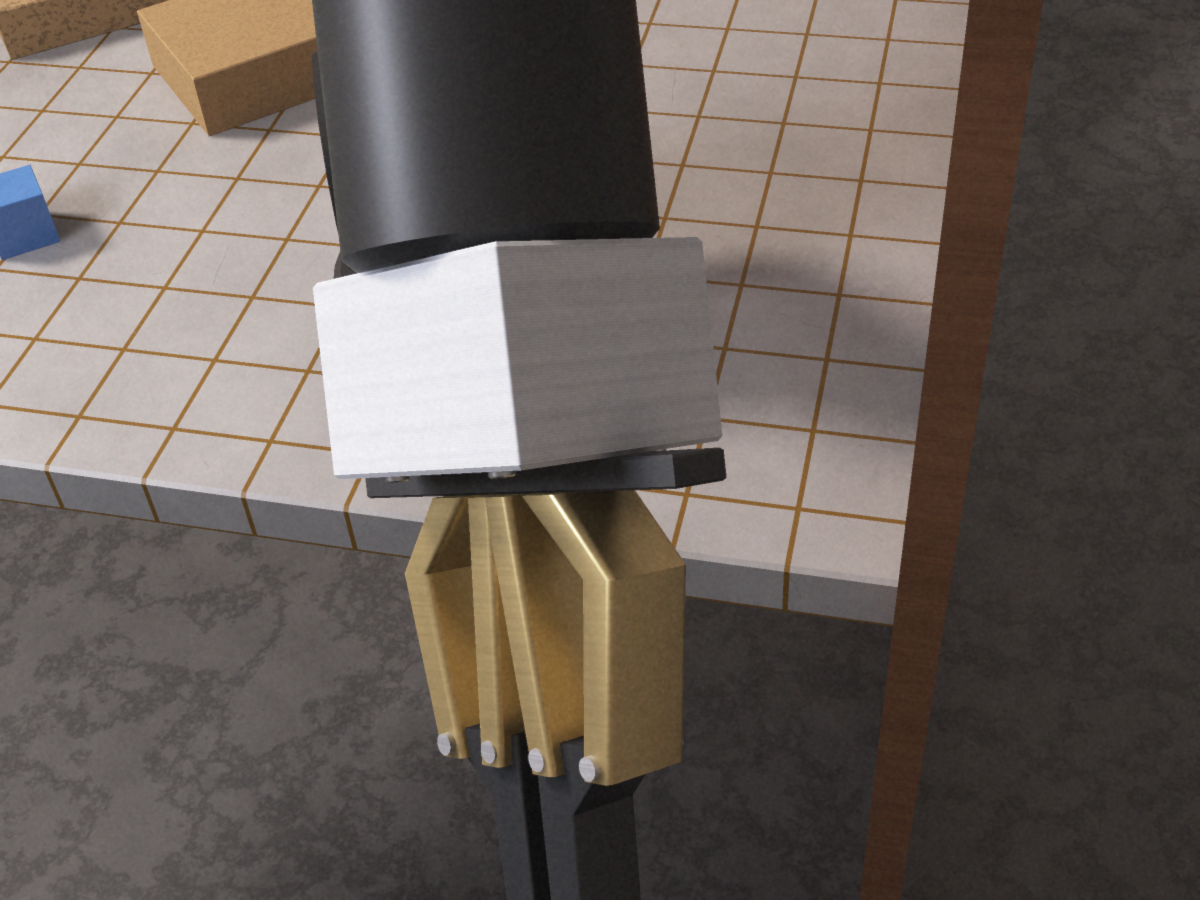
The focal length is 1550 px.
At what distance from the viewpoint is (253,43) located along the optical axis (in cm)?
88.9

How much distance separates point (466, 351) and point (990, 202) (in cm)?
25.7

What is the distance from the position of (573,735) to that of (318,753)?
141.2 cm

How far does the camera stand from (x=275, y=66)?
2.912ft

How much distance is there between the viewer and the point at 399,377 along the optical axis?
0.962ft

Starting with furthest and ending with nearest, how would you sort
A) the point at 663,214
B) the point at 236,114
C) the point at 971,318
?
the point at 236,114 > the point at 663,214 > the point at 971,318

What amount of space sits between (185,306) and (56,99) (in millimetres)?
233

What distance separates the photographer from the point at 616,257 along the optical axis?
0.938 ft

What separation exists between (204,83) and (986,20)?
1.806 feet

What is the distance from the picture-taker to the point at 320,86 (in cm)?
65.4

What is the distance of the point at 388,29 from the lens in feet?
0.91

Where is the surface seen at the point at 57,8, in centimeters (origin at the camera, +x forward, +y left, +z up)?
(95.9, 33.5, 27.3)

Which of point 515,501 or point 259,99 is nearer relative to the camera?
point 515,501

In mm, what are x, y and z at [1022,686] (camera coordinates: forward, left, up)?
(1665, -453, -254)

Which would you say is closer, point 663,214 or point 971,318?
point 971,318

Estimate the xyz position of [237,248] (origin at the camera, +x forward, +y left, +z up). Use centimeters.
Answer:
(81.6, 19.0, 10.6)

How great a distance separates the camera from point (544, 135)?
27.7 centimetres

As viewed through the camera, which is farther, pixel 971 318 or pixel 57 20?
pixel 57 20

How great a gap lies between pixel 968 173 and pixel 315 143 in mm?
498

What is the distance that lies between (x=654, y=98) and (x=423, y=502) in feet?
1.09

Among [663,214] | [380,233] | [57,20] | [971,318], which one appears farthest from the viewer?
[57,20]

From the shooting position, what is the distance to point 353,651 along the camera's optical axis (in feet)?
5.74

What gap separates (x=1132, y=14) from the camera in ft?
8.60
